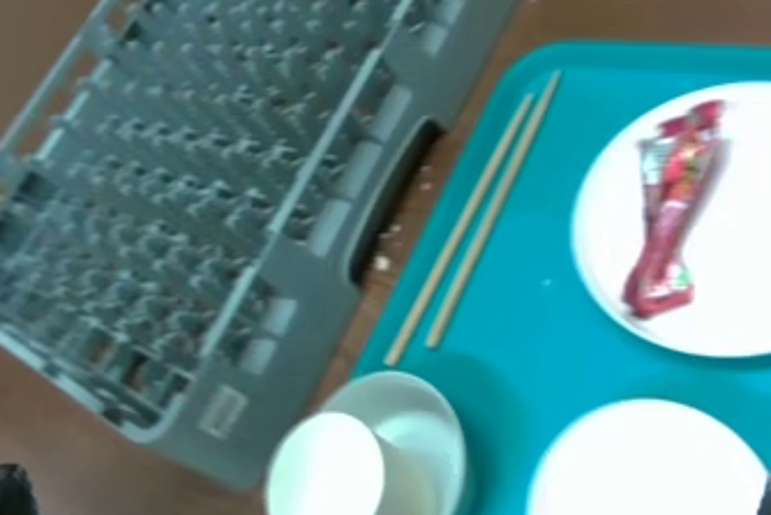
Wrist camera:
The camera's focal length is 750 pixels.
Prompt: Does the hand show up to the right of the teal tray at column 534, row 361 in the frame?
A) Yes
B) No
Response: B

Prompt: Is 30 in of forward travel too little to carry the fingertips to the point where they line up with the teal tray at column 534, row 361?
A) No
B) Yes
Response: A

